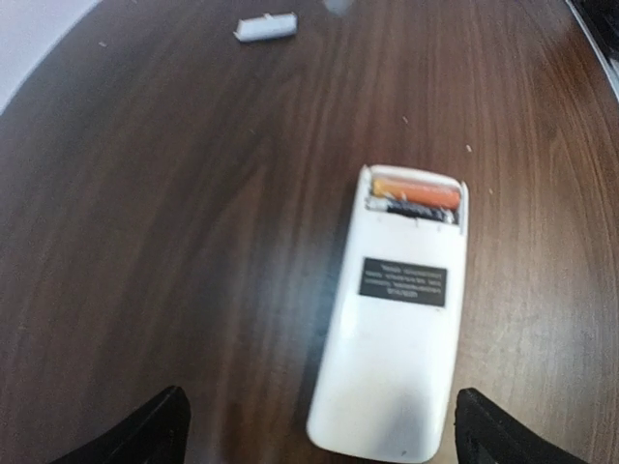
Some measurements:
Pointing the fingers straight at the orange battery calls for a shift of 56 mm right and 45 mm up.
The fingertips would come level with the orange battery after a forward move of 85 mm.
